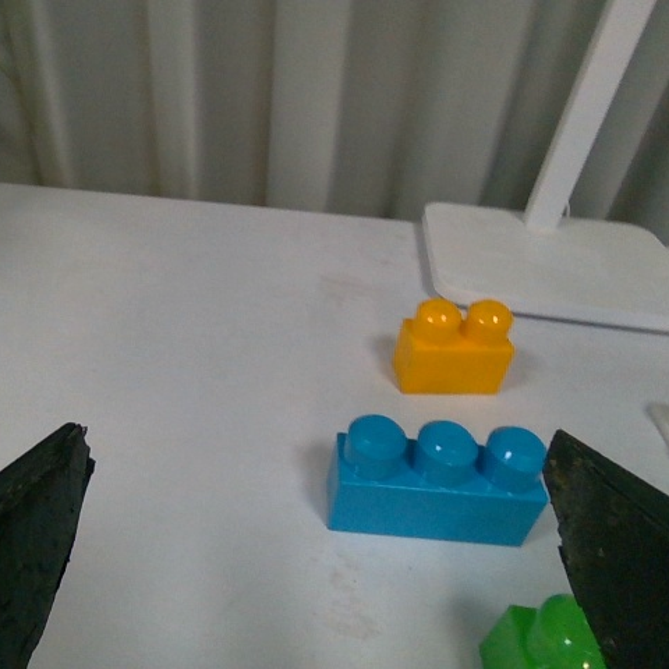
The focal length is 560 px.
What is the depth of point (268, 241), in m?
0.522
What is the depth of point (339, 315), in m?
0.429
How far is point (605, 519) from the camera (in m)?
0.084
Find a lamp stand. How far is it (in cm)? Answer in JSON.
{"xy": [562, 266], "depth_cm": 47.5}
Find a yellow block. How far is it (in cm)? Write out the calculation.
Position in the image: (453, 349)
Endpoints: (396, 346), (513, 346)
Apparent size = 513 - 396 = 117 px
Real size ≈ 7.1 cm
Distance from the camera = focal length × real size / apparent size = 560 × 7.1 / 117 = 34.0 cm
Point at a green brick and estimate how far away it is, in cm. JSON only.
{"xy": [540, 640], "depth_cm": 18.8}
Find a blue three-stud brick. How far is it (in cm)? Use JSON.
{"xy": [434, 481], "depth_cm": 25.1}
